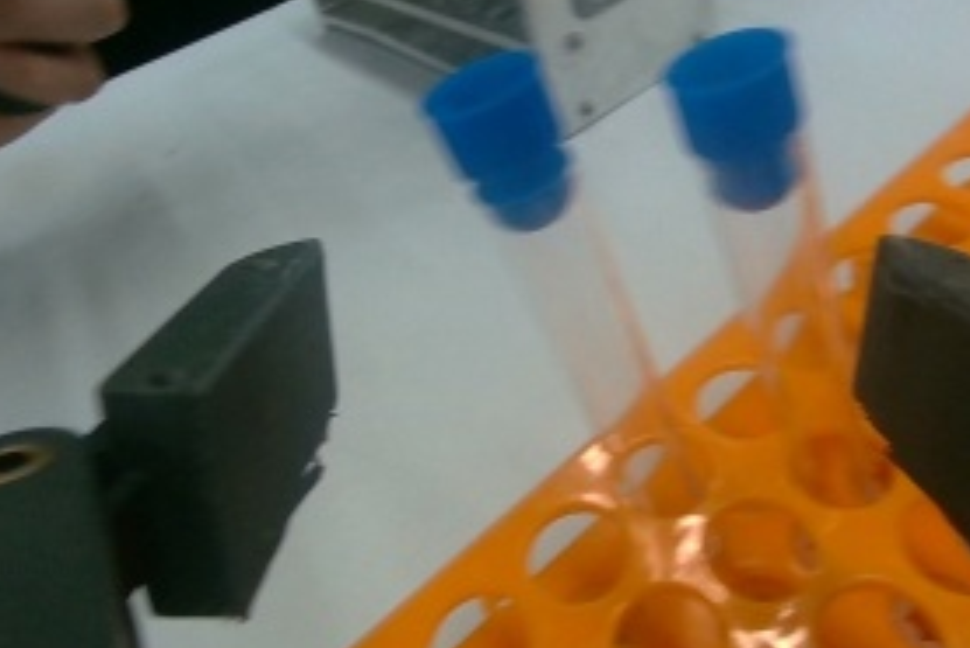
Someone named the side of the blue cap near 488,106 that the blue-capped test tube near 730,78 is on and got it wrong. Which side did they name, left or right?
Left.
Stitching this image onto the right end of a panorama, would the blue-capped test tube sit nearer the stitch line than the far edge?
No.
